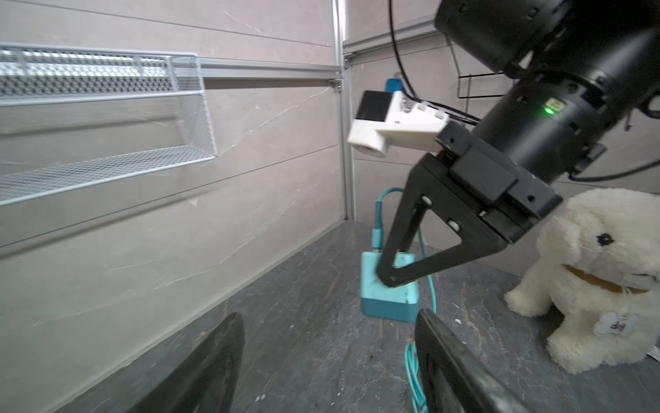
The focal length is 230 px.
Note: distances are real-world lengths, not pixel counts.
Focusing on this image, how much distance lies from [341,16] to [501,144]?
63.7 cm

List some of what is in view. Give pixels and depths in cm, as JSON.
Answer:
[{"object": "fluffy white toy dog", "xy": [589, 278], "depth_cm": 30.3}]

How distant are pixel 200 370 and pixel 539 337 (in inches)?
19.38

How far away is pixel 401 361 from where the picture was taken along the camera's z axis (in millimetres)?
342

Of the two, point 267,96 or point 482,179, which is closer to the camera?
point 482,179

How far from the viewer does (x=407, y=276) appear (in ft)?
0.515

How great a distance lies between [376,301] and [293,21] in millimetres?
591

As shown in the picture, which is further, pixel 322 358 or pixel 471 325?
pixel 471 325

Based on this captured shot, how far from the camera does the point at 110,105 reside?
1.100ft

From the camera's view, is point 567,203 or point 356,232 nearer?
point 567,203

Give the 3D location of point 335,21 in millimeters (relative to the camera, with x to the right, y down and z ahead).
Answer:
(13, -435, 618)

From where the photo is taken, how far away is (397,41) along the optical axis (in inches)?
21.32

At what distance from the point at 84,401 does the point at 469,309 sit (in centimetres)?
61.4

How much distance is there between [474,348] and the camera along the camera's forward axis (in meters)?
0.351

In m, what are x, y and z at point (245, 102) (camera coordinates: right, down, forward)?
(-0.179, -0.183, 0.484)

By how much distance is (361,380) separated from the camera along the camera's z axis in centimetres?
32.4

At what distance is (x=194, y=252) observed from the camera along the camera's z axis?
45.5 centimetres

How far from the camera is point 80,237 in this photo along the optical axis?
33.6cm
